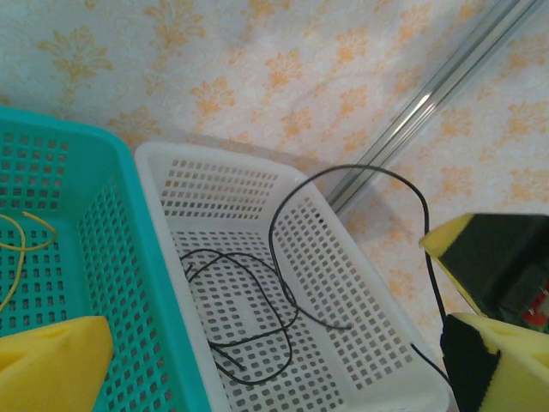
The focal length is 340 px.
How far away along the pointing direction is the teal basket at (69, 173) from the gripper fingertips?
24.1 centimeters.
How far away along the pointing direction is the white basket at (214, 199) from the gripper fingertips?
34.2 centimeters.
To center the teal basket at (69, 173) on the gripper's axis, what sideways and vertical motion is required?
Left 20.4 centimeters and down 4.3 centimeters.
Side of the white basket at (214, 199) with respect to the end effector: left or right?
Left.
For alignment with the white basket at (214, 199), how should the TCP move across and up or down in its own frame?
Left 8.1 centimeters and down 11.7 centimeters.
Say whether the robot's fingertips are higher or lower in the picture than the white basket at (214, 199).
Lower.
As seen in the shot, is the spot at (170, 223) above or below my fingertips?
Above.
